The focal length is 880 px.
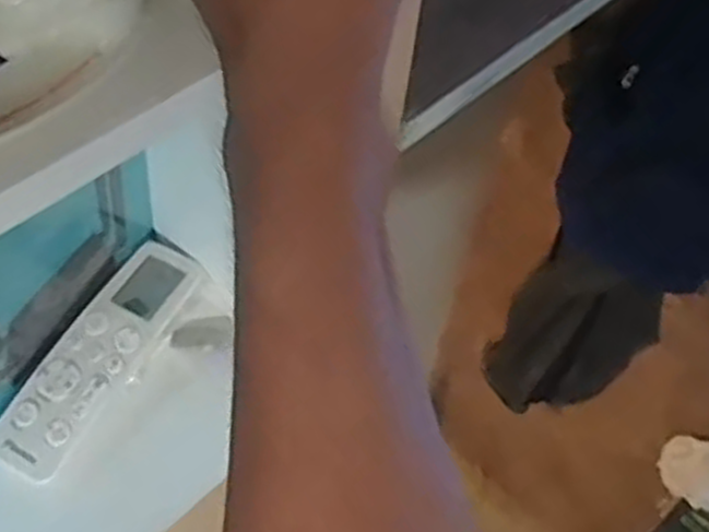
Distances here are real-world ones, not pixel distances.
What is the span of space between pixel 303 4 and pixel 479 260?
1.75 metres

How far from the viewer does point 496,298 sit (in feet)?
6.82

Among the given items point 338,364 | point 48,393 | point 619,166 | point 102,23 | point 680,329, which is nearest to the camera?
point 338,364

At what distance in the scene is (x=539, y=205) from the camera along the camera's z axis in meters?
1.69

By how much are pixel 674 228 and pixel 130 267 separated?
0.80 meters

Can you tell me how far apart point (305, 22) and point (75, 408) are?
0.38 metres

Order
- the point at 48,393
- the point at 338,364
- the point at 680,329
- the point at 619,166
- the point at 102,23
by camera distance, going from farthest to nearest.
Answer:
the point at 680,329
the point at 619,166
the point at 48,393
the point at 102,23
the point at 338,364

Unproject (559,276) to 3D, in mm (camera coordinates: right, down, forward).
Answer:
(364, 17, 1585)

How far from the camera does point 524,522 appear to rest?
2.29 metres

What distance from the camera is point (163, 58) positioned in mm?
312

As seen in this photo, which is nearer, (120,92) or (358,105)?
(358,105)

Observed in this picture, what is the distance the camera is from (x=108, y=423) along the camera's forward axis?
0.55 meters

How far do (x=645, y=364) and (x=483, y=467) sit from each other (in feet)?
2.81

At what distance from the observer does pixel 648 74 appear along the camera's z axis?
1.06 meters

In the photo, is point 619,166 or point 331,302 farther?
point 619,166

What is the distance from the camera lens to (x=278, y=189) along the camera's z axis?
229 mm

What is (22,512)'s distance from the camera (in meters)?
0.58

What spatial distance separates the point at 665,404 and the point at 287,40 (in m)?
1.62

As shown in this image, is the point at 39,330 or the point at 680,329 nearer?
the point at 39,330

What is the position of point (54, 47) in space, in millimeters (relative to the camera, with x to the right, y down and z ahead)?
(-104, -76, 295)

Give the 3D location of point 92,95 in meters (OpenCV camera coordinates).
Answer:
(-0.092, -0.060, 0.303)

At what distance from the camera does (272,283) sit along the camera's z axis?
22.8 cm

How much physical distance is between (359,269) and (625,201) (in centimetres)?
102.4
